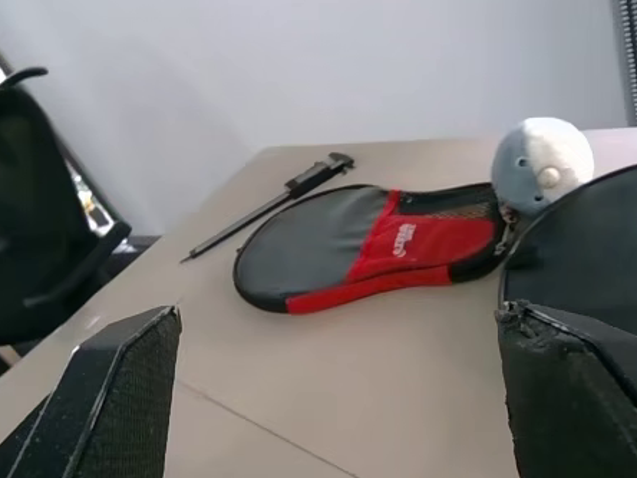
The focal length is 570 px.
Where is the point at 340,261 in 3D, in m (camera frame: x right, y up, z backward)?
(0.019, -0.021, -0.510)

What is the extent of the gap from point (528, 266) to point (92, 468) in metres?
0.375

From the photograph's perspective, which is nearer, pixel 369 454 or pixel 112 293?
pixel 369 454

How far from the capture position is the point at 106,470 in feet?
0.201

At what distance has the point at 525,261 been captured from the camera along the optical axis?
39.8 cm

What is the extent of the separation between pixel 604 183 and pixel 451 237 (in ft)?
0.380

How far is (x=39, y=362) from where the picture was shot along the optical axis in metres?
0.649

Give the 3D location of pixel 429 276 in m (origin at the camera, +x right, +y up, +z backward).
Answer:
(0.087, -0.030, -0.452)

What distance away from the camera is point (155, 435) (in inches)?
3.19

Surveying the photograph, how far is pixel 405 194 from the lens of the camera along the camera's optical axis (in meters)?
0.557

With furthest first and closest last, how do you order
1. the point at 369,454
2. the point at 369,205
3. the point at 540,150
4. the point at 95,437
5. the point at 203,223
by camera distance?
the point at 203,223 > the point at 369,205 > the point at 540,150 > the point at 369,454 > the point at 95,437

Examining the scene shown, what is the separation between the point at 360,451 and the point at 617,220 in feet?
0.749

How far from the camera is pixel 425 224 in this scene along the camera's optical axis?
497 mm

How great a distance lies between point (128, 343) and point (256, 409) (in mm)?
350

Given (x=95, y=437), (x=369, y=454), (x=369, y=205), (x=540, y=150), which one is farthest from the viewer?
(x=369, y=205)

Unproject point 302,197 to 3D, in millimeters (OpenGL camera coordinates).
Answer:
(-21, 50, -699)

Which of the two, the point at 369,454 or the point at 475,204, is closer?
the point at 369,454

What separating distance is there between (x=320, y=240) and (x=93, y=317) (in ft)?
1.053

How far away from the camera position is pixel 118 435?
0.065m

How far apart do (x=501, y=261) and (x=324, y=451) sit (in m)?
0.199

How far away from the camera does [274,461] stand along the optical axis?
13.94 inches

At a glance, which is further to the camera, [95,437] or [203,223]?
[203,223]

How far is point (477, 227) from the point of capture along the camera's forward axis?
46.2cm
